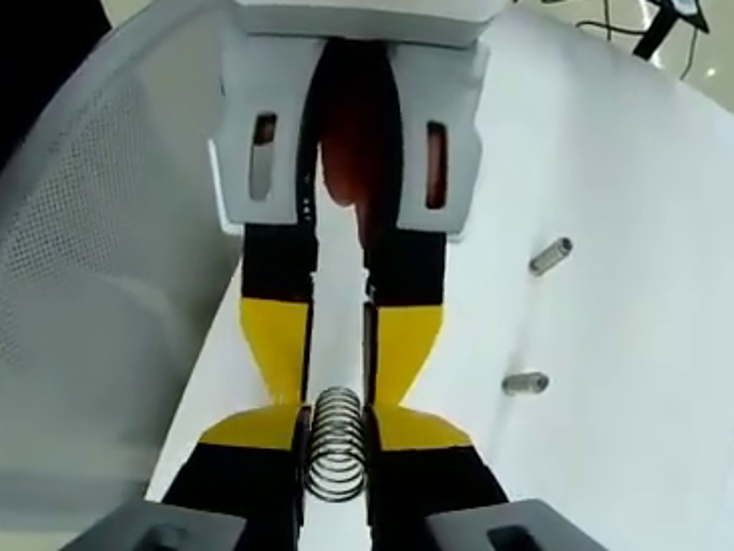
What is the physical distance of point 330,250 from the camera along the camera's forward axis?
347mm

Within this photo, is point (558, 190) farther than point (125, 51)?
Yes

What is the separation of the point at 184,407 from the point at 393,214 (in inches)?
10.31

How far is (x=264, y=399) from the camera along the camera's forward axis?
1.012ft

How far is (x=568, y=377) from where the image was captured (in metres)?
0.332

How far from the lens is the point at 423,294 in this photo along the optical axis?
127 millimetres

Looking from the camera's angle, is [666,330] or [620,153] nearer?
[666,330]

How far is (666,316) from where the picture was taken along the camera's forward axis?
0.355 metres

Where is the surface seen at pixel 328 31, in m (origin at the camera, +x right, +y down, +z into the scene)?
(-0.010, -0.069, 0.106)

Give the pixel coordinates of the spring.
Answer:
(334, 451)

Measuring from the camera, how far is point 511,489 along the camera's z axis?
30.2 centimetres

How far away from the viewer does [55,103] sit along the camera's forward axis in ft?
0.644

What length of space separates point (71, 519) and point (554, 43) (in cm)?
69.5

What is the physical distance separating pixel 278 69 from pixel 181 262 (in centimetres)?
29.6

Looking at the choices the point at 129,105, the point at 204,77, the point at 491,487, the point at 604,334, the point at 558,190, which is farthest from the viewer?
the point at 558,190

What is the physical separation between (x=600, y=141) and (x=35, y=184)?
522 mm

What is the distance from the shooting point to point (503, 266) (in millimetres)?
356

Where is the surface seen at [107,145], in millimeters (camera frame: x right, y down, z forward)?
(-181, -87, 248)
